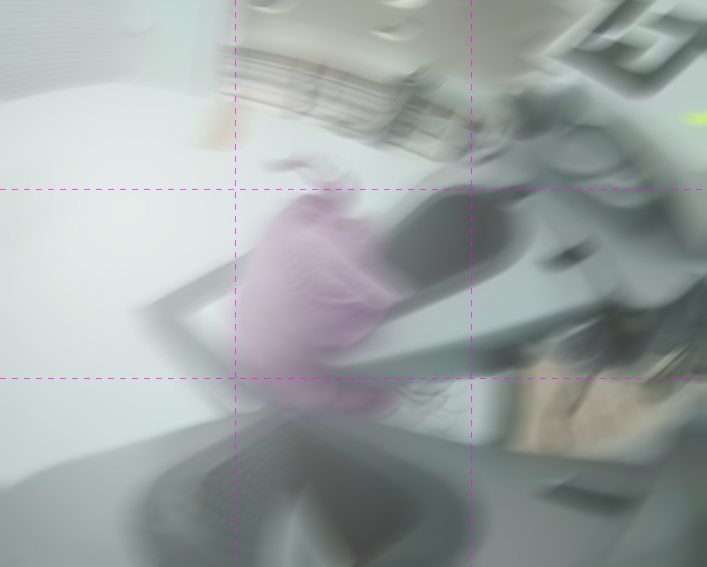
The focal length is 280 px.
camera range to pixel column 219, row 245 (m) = 0.191
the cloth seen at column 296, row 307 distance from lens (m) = 0.097
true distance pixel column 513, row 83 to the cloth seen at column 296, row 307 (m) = 0.117
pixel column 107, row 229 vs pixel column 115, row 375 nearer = pixel column 115, row 375
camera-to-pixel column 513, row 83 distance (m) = 0.089
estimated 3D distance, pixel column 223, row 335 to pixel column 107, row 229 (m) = 0.134
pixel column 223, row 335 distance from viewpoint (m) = 0.134
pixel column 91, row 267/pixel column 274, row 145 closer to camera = pixel column 91, row 267
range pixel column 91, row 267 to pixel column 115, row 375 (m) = 0.084
